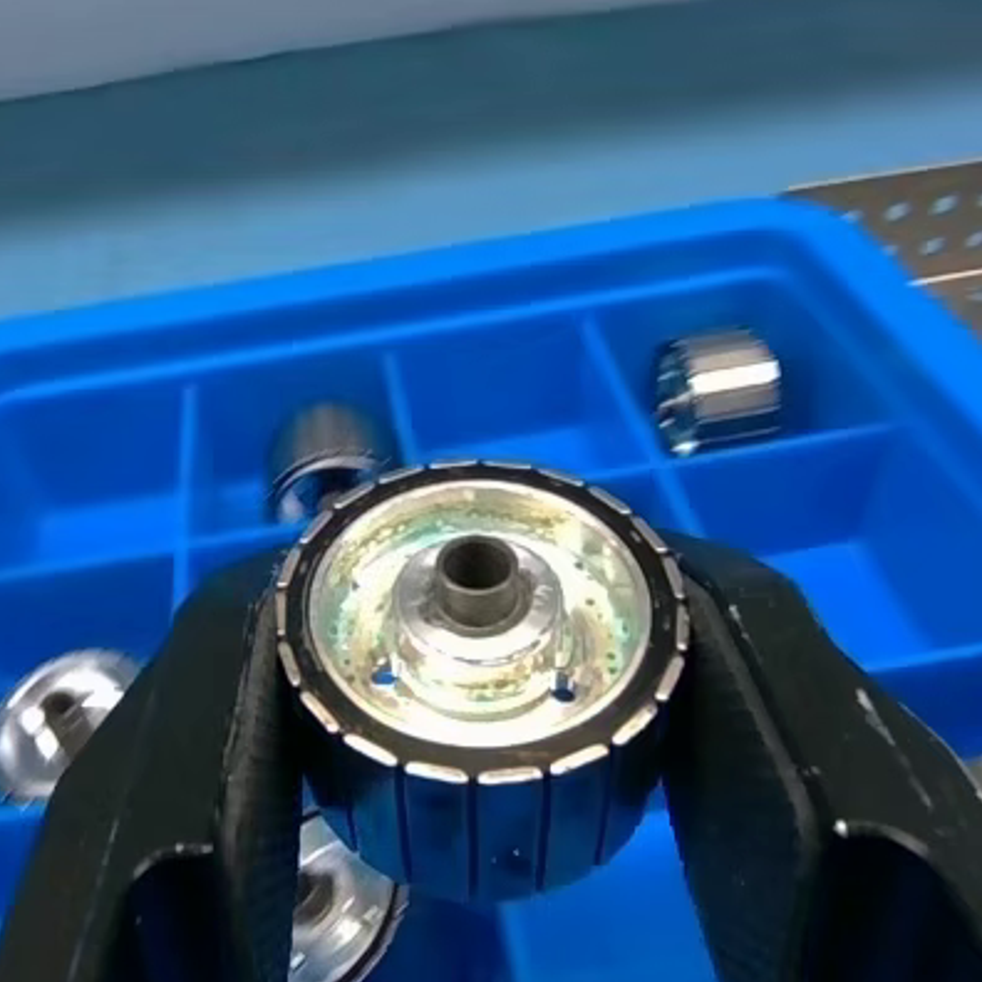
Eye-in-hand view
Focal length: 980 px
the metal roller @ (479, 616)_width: 3.4 centimetres
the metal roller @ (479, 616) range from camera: 8.6 centimetres
